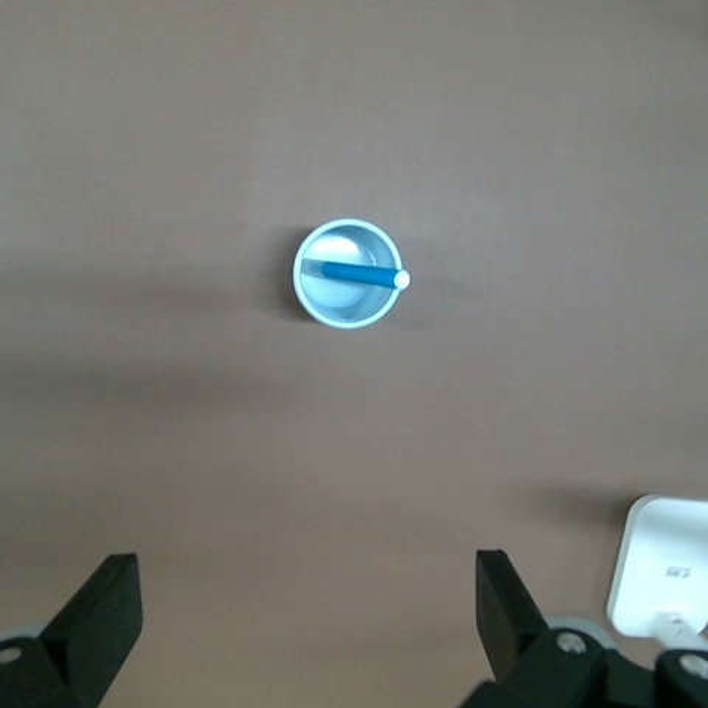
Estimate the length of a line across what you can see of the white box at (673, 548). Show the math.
Actual size ≈ 16.7 cm
Endpoints: (652, 638), (685, 499)
Size in pixels = √((685 − 652)² + (638 − 499)²) = 143 px
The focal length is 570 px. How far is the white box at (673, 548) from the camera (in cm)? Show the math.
Distance = focal length × actual size / size in pixels = 570 × 16.7 / 143 = 66.6 cm
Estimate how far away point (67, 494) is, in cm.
57.6
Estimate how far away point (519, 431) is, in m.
0.611
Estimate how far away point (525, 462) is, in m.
0.618
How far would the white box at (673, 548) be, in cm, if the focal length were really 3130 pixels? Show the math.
Distance = focal length × actual size / size in pixels = 3130 × 16.7 / 143 = 365.5 cm
